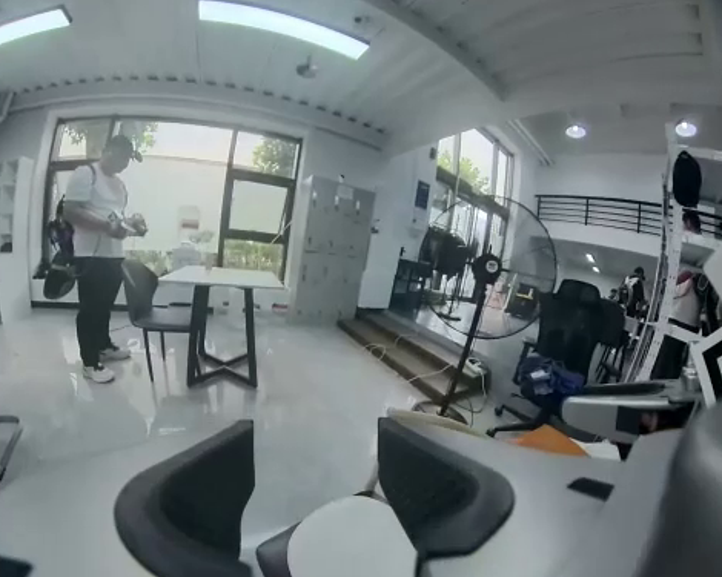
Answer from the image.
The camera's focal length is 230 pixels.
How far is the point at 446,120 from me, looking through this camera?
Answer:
2.71 meters
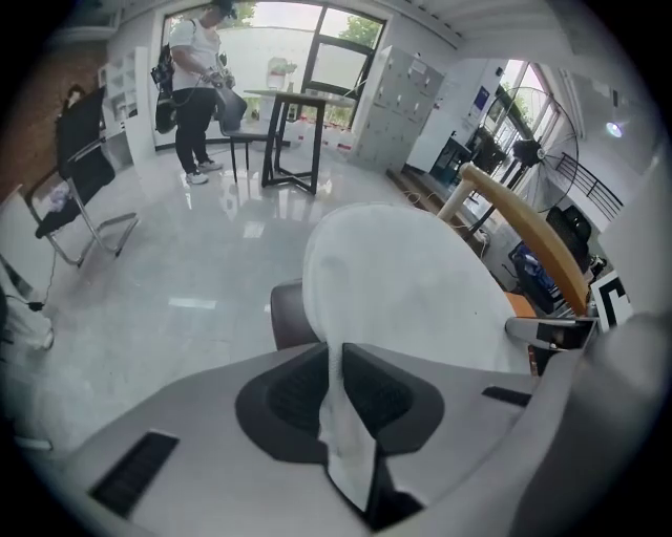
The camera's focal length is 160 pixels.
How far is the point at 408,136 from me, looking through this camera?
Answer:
2.16 meters
